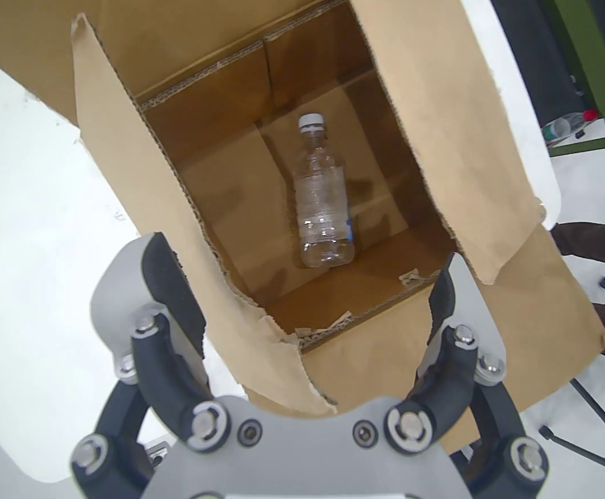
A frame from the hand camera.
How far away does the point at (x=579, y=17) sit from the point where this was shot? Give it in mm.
Estimated at 502 millimeters.
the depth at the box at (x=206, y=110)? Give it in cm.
I'd say 25.9 centimeters.
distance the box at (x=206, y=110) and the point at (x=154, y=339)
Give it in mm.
About 249 millimeters, straight-line.
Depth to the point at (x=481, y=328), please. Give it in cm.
Looks like 8.8 centimeters.
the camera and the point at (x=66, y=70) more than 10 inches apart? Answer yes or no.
no
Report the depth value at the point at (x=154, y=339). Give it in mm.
Maybe 78 millimeters.
